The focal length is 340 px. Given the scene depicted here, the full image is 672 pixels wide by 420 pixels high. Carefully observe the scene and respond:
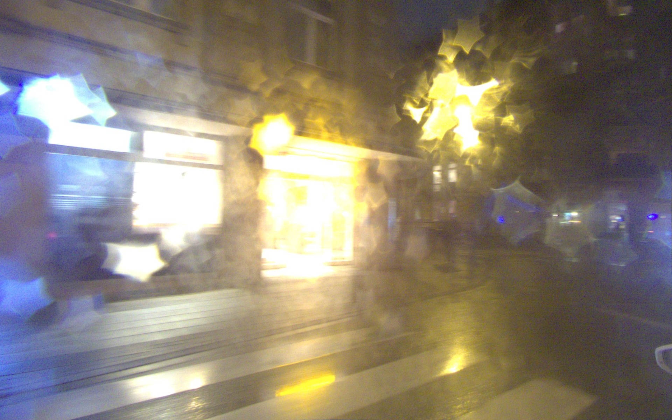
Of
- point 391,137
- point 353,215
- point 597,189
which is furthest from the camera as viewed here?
point 597,189

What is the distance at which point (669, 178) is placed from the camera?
28.4m

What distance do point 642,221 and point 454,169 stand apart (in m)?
14.6

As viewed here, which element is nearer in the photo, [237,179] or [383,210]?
[237,179]

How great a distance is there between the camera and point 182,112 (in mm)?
5903

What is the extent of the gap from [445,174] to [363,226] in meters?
27.8

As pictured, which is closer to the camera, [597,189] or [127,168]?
[127,168]

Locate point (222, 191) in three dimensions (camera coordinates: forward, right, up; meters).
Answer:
(7.26, -2.44, 0.43)

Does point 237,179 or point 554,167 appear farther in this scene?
point 554,167

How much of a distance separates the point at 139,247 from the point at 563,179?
93.2ft

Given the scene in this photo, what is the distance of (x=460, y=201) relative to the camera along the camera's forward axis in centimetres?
3329

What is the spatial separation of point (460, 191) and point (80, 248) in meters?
32.0

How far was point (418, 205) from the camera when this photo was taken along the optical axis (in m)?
37.8

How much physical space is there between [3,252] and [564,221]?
32.9 m

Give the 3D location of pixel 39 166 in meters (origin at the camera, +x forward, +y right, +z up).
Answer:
(5.57, -4.84, 0.71)

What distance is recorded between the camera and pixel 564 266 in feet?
36.8

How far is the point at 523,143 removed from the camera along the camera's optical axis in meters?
28.4

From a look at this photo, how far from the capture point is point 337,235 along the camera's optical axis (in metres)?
9.72

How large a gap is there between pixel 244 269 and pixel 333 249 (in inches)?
113

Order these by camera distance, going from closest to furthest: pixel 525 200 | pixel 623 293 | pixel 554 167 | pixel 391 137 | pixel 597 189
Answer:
pixel 623 293 < pixel 391 137 < pixel 597 189 < pixel 554 167 < pixel 525 200

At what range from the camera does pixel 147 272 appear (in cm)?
648

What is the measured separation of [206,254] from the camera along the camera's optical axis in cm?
707

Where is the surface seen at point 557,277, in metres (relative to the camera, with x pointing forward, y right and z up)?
(8.86, 5.62, -1.61)
